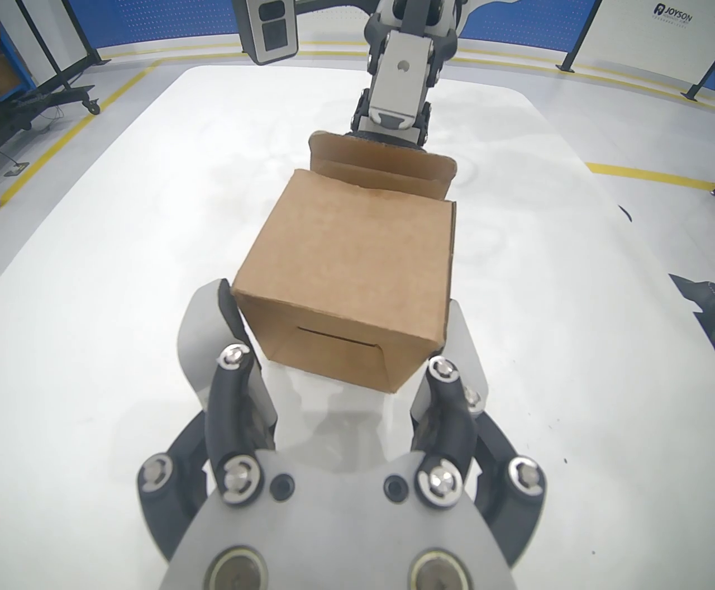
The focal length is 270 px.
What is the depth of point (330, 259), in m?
0.102
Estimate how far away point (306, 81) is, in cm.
41.0
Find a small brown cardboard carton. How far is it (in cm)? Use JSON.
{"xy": [341, 288], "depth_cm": 9.3}
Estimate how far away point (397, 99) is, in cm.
10.8
